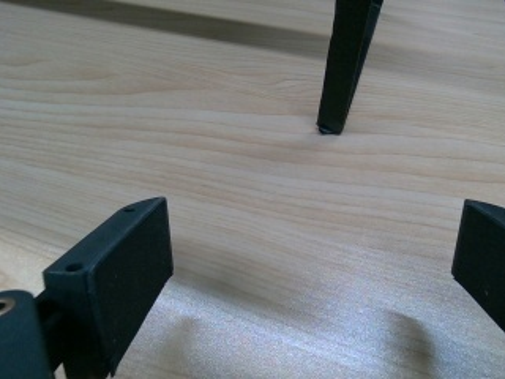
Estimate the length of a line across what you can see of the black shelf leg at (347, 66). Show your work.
True size ≈ 1.9 cm
Edges: (327, 63), (361, 68)
Size in pixels = sqrt((361 - 327)^2 + (68 - 63)^2) = 34 px
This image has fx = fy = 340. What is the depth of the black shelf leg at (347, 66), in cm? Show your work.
Depth = focal length * true size / size in pixels = 340 * 1.9 / 34 = 19.0 cm
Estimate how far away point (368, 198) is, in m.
0.19
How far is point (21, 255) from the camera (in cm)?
14.7
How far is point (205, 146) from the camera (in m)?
0.20
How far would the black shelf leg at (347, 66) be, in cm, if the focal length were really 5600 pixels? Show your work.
Depth = focal length * true size / size in pixels = 5600 * 1.9 / 34 = 312.9 cm
